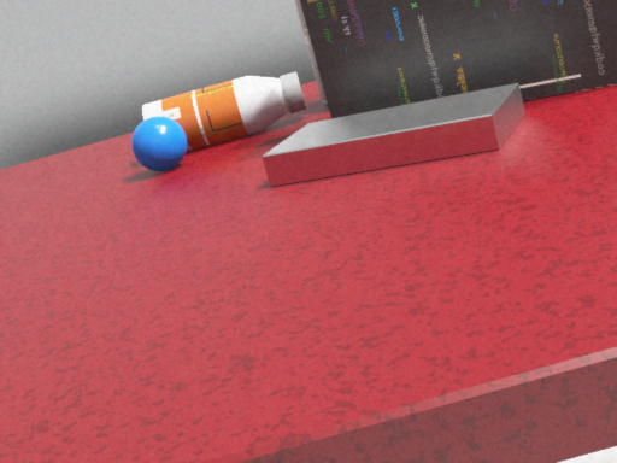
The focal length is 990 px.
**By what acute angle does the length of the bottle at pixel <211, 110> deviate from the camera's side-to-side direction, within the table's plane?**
About 2 deg

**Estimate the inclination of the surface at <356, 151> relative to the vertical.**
About 0 deg

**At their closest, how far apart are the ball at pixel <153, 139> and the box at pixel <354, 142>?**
About 11.7 centimetres

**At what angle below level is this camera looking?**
About 16 deg

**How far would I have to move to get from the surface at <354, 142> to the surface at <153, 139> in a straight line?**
About 20.3 centimetres

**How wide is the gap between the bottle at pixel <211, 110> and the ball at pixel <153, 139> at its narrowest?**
About 1.6 centimetres

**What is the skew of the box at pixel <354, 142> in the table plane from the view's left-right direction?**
About 23 deg

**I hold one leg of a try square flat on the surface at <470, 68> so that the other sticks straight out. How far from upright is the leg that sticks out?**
About 90 deg

